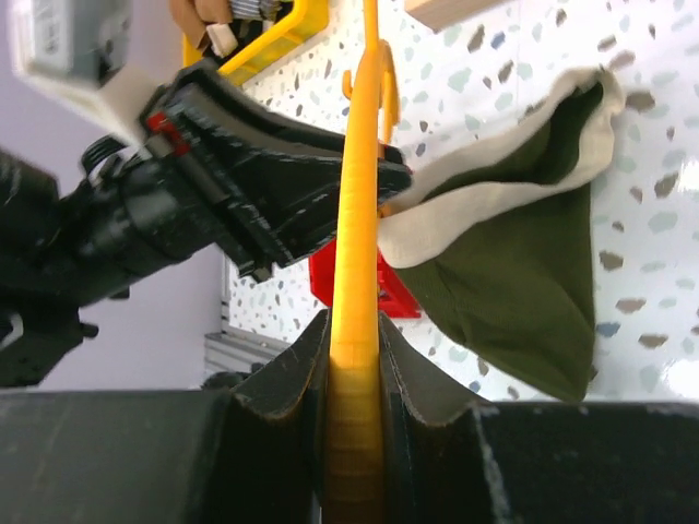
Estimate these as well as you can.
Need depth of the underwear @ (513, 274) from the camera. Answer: around 0.371 meters
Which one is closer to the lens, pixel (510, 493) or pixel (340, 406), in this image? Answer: pixel (510, 493)
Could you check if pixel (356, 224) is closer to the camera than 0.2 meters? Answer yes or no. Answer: yes
